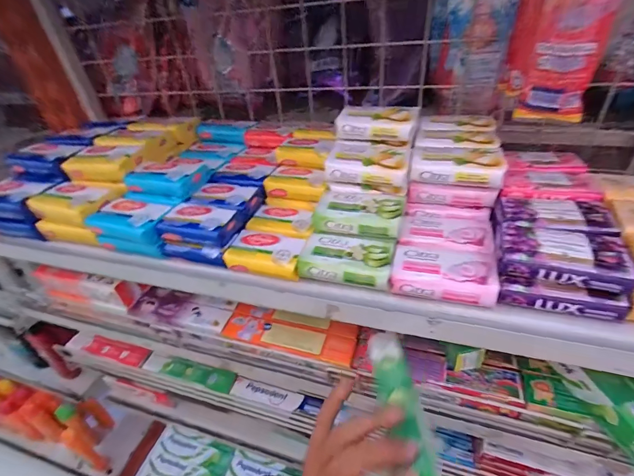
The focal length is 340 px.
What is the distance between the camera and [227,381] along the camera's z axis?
1.744 ft

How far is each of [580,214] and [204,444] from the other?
948 millimetres

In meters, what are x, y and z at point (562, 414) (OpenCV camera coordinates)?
(0.223, 0.160, 0.306)

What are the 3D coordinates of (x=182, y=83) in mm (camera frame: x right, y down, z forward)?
(-240, -274, 601)

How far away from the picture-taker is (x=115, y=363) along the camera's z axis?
55.8 cm

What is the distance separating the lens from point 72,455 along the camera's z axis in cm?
84.9

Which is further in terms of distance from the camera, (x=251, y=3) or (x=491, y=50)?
(x=251, y=3)

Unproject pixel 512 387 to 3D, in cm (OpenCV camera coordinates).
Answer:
(18.8, 14.3, 32.4)

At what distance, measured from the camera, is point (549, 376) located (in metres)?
0.325

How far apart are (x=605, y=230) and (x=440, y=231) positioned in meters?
0.122

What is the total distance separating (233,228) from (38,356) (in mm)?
707

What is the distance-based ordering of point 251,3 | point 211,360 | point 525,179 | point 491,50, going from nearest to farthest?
point 525,179, point 491,50, point 211,360, point 251,3

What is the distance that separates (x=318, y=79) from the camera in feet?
1.879

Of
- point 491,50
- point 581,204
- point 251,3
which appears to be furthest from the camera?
point 251,3

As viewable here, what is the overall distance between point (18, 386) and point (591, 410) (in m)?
1.127

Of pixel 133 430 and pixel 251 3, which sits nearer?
pixel 251 3

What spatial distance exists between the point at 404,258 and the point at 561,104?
0.592ft

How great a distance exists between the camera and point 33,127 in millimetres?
651

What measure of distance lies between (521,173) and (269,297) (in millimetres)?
438

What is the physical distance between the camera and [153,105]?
58.7 centimetres

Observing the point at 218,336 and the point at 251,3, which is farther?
the point at 251,3

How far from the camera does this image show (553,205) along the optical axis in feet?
0.974

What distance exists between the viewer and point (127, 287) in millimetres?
449
